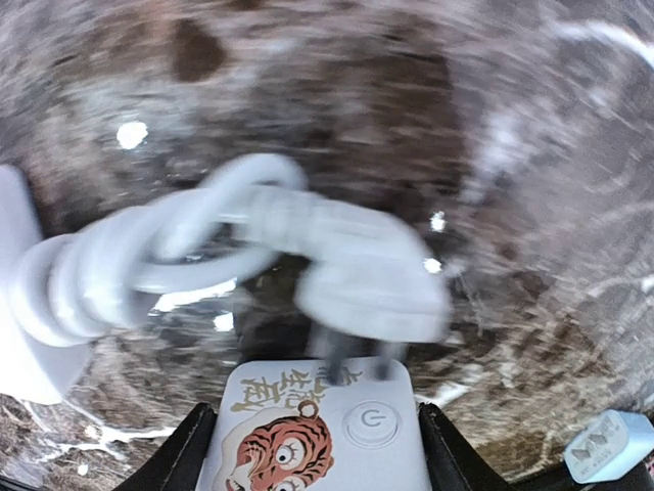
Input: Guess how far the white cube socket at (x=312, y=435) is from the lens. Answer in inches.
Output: 3.2
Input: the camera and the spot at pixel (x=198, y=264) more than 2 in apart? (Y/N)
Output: Y
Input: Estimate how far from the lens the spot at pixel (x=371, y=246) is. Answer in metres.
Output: 0.071
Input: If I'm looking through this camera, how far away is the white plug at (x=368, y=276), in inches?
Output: 2.7
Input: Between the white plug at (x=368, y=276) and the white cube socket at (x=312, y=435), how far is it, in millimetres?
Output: 44
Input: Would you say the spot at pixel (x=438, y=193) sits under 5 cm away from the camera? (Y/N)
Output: N
